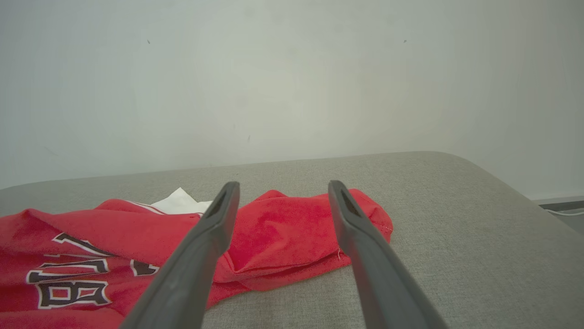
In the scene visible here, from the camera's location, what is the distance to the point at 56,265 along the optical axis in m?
0.18

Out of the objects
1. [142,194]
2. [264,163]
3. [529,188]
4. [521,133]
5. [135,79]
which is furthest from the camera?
[529,188]

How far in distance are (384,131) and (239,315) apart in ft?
1.66

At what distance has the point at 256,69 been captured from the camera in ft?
1.59

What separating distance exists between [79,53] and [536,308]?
79.9cm

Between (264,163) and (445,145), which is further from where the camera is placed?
(445,145)

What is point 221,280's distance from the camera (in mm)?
184

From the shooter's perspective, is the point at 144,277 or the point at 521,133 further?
the point at 521,133

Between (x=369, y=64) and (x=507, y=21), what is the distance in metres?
0.30

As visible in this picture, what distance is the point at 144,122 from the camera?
533 millimetres

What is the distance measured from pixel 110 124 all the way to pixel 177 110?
175 millimetres

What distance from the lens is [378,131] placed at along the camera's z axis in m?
0.55

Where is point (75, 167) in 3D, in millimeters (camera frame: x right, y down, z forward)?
(-580, 11, 582)

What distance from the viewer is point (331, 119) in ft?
1.77

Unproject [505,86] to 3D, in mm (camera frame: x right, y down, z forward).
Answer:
(494, -178, 499)

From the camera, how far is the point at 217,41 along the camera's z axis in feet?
1.51

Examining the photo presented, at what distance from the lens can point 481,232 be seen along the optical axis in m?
0.24

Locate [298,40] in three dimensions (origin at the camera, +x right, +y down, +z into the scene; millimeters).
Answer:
(14, -253, 462)

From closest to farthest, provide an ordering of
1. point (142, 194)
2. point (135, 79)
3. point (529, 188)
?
point (142, 194) < point (135, 79) < point (529, 188)

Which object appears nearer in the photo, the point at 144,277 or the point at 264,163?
the point at 144,277

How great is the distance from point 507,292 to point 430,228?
0.08 meters

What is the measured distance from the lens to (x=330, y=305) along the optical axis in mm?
180

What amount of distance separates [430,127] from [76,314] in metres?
0.67
